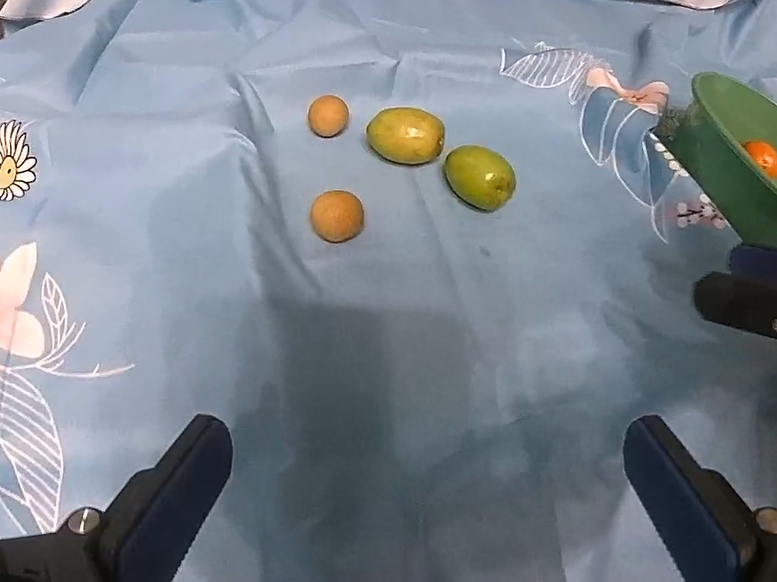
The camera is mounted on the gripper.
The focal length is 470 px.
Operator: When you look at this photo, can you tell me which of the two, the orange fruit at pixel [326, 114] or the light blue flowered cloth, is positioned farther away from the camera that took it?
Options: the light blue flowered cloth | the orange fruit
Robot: the orange fruit
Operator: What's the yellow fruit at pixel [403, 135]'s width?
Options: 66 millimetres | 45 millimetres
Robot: 45 millimetres
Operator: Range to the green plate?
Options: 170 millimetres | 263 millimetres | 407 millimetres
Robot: 263 millimetres
